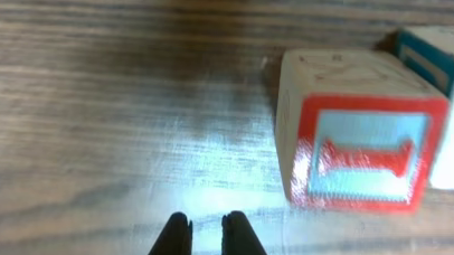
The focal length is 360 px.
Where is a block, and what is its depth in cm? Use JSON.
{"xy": [360, 109], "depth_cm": 7.4}
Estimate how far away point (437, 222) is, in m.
0.12
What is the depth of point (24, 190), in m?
0.13
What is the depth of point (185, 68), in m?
0.10
